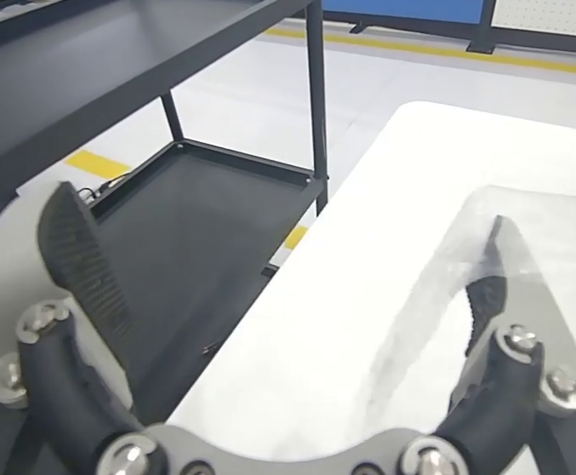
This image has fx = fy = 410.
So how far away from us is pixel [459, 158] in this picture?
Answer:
The camera is 39.5 cm from pixel [459, 158].
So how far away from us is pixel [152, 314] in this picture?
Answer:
The camera is 60.5 cm from pixel [152, 314].
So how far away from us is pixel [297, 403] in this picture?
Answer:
The camera is 24.5 cm from pixel [297, 403].
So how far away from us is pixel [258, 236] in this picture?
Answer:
The camera is 69.3 cm from pixel [258, 236].
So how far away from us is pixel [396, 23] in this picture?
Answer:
The camera is 226.2 cm from pixel [396, 23].
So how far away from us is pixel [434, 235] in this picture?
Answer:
The camera is 33.0 cm from pixel [434, 235].
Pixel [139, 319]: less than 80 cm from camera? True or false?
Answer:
True
